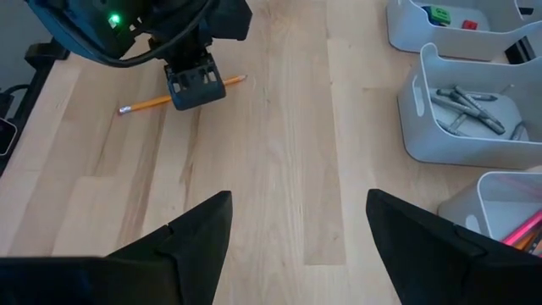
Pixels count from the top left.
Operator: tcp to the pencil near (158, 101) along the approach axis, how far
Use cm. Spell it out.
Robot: twenty-nine centimetres
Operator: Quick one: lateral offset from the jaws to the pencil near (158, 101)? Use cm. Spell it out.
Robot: left seventeen centimetres
